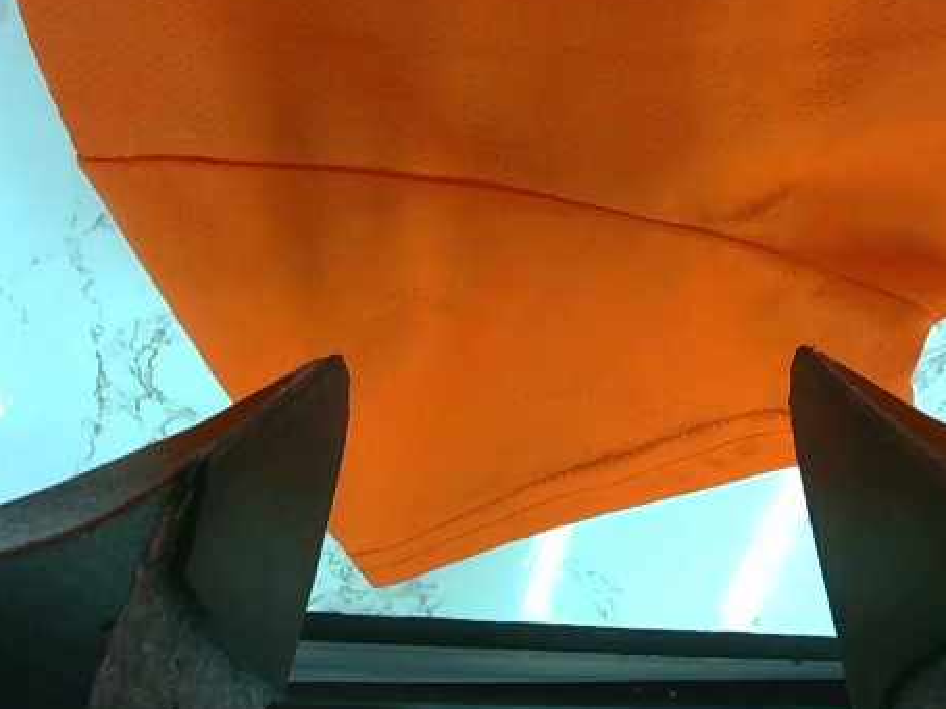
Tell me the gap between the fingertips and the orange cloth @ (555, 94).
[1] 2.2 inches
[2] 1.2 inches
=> [1]
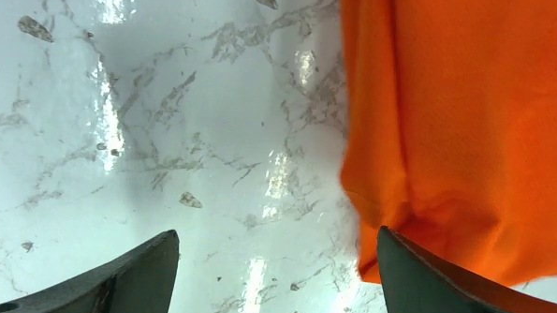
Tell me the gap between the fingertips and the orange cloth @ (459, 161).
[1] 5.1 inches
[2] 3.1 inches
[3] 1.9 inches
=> [2]
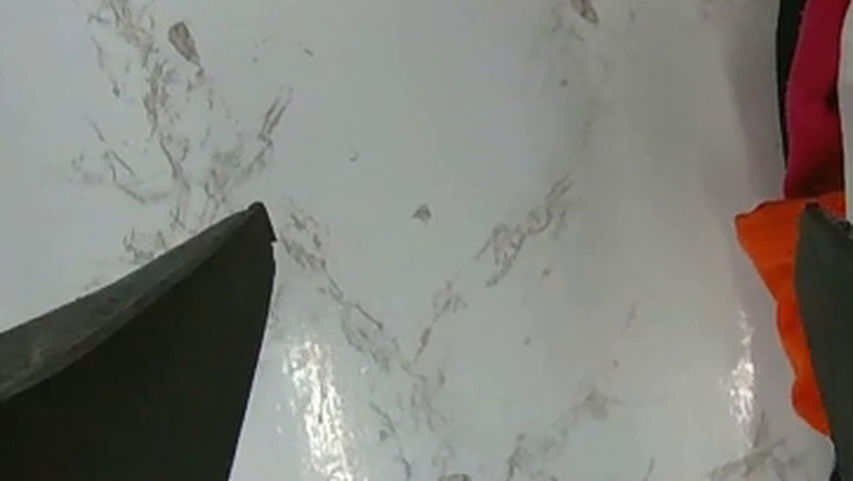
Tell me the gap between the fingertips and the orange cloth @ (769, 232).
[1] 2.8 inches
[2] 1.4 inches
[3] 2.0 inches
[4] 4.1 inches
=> [4]
